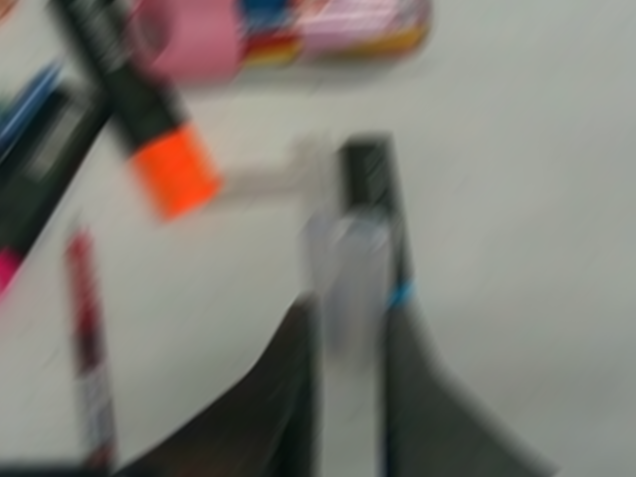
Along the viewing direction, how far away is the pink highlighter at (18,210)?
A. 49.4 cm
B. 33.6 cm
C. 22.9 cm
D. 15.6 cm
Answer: B
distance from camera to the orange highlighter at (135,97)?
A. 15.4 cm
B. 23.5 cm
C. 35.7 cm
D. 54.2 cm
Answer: C
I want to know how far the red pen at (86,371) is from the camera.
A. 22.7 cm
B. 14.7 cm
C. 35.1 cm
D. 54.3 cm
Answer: C
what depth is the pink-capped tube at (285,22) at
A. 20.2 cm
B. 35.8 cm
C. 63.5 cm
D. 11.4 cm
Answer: B
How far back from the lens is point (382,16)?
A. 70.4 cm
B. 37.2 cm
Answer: B
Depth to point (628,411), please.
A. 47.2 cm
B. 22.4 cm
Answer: A
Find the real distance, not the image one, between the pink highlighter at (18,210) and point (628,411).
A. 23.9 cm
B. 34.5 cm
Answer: B
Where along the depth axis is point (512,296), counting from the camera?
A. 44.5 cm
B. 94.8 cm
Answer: A
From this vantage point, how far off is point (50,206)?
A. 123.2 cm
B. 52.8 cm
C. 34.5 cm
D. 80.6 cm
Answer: C
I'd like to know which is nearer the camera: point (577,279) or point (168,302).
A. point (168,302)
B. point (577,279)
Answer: A
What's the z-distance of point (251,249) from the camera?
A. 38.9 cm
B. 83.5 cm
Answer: A
